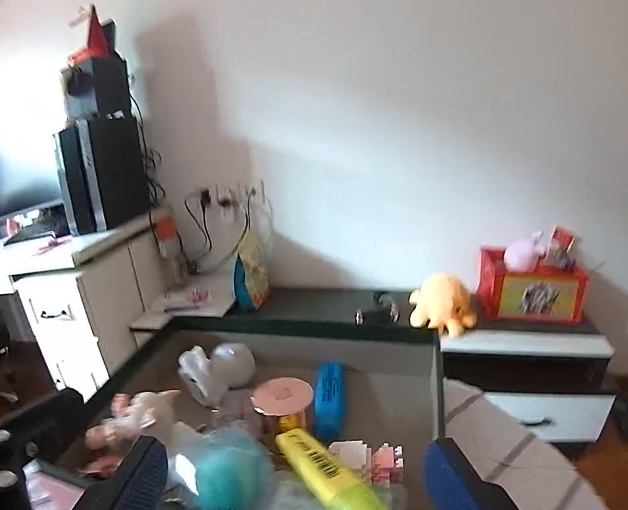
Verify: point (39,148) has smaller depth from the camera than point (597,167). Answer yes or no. no
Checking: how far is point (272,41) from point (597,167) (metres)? 1.14 m
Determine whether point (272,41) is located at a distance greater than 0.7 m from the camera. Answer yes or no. yes
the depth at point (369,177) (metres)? 1.28 m
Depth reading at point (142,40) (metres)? 1.27 m
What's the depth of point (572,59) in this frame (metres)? 1.03 m
